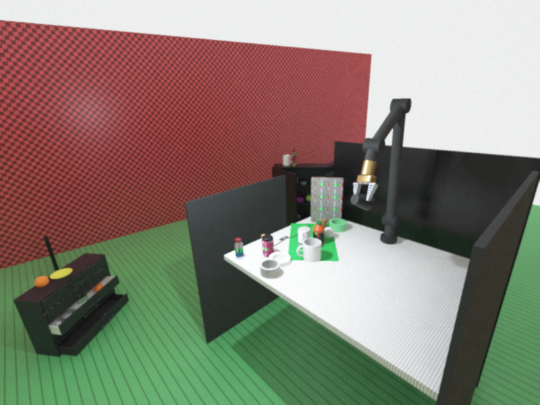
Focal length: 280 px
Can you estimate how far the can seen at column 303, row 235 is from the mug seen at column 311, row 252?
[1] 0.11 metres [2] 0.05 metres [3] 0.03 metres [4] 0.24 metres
1
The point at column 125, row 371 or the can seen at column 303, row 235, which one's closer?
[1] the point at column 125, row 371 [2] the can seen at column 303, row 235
2
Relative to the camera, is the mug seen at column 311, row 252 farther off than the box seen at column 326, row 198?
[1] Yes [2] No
2
